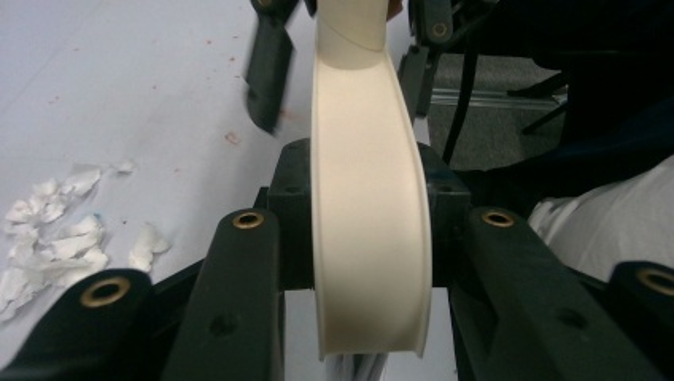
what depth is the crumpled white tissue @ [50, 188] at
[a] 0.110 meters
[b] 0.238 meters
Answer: [b]
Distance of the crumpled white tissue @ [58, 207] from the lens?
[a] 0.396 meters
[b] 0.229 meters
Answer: [b]
